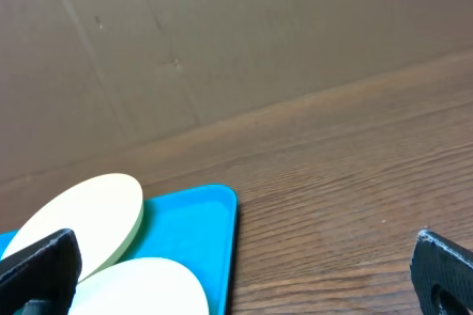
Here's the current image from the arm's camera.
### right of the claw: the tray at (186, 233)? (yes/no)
no

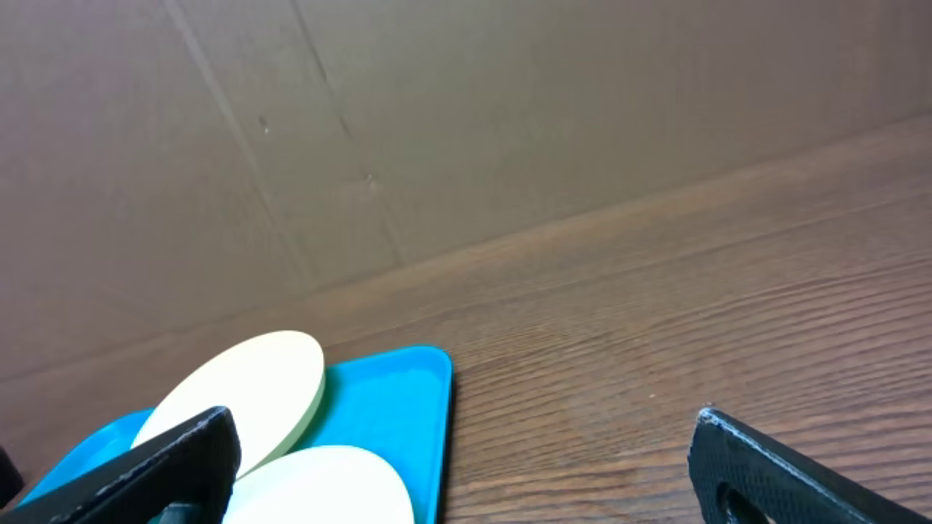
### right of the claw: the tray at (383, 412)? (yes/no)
no

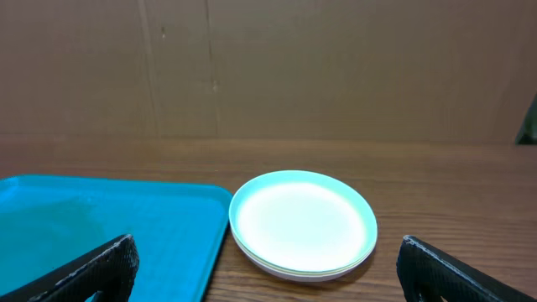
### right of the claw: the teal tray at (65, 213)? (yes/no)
no

